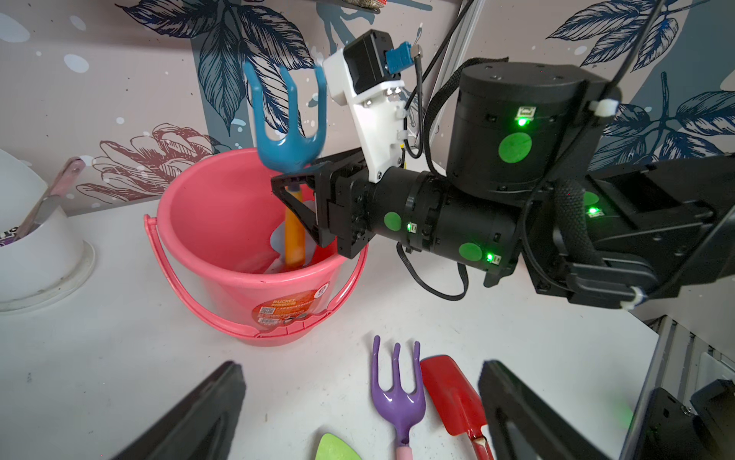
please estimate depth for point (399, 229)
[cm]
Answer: 19.4
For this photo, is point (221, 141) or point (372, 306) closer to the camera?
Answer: point (372, 306)
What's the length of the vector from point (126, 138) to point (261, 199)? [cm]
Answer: 30.2
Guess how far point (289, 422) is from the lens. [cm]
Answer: 29.6
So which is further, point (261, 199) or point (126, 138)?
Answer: point (126, 138)
